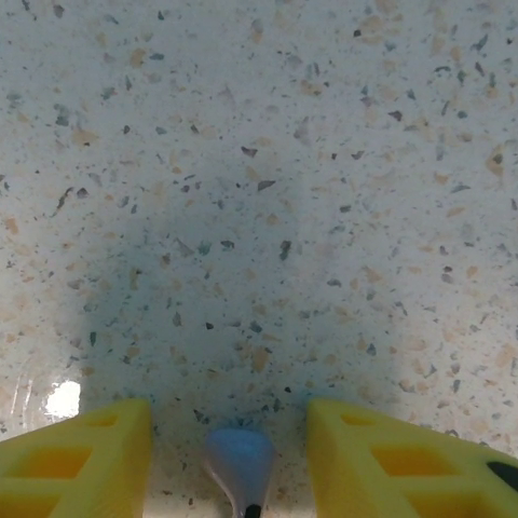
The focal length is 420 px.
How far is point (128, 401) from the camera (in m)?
0.088
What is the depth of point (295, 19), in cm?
8.4
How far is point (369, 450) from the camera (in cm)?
6.9
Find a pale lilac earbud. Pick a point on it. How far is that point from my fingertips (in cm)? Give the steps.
Where the fingertips would meet: at (227, 420), depth ≈ 9.3 cm
Pale lilac earbud: at (241, 457), depth ≈ 8.8 cm
Ahead = object depth - fingertip depth = 8.8 - 9.3 = -0.5 cm
Right of the fingertips ≈ 0.3 cm
Down from the fingertips ≈ 0.6 cm
Total distance = sqrt(ahead^2 + right^2 + down^2) = sqrt((-0.5)^2 + 0.3^2 + 0.6^2) = 0.8 cm
